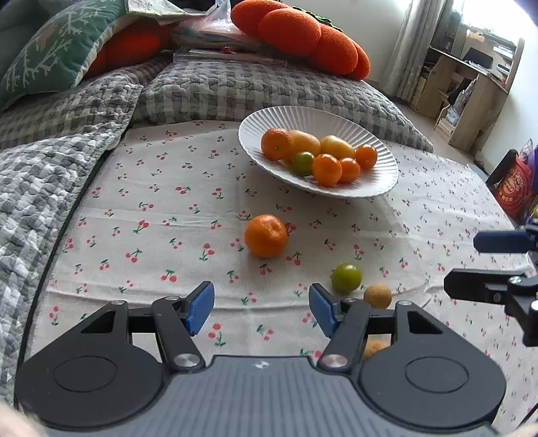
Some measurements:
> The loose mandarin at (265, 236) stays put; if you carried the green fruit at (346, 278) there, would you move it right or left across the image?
left
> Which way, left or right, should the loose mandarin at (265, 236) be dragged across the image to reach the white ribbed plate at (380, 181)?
right
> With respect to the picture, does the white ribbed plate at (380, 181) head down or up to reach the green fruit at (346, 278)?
down
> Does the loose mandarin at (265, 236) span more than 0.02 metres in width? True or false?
true
